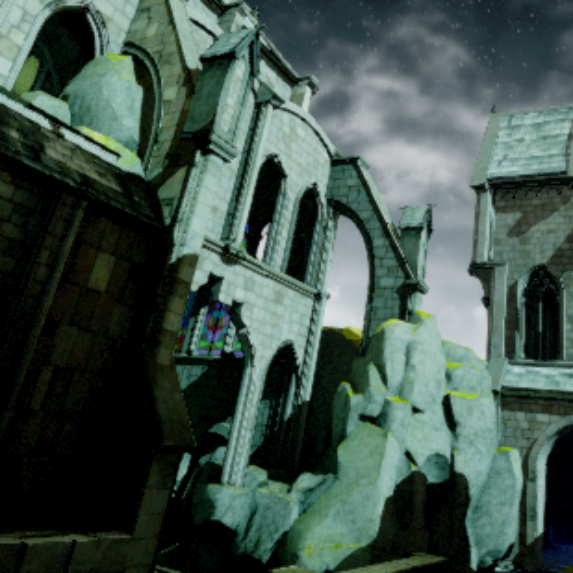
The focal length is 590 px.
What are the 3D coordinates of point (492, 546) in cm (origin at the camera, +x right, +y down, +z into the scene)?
(707, 855, 2086)

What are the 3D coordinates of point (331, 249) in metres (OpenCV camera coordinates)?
(2.06, -1.74, 26.24)

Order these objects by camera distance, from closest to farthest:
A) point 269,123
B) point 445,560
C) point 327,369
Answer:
1. point 445,560
2. point 269,123
3. point 327,369

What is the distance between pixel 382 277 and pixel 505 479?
8.50 meters

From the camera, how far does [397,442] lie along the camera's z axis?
20.5 metres

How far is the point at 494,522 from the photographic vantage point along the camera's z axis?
2101 cm

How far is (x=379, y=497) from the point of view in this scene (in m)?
19.1

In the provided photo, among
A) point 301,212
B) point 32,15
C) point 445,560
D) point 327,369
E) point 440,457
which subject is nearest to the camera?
point 32,15

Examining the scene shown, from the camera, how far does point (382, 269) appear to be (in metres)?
24.1

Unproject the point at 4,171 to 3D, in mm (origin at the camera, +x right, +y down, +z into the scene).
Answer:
(-4800, -2136, 11312)

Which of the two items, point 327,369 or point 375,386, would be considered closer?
point 375,386

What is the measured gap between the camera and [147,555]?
1234cm

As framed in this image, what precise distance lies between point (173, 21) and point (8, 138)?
7138mm

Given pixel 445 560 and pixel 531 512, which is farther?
pixel 531 512

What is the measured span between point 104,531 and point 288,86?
23.3 m

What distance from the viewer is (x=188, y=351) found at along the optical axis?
29214 mm

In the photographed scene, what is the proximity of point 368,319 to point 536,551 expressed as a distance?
10.4 m

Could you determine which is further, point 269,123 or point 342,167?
point 342,167

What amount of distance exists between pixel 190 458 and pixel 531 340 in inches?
634

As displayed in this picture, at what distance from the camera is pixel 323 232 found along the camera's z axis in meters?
26.5

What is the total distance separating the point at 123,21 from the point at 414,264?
1355 centimetres

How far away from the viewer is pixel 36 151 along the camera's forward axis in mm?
12131

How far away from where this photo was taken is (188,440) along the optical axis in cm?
1270
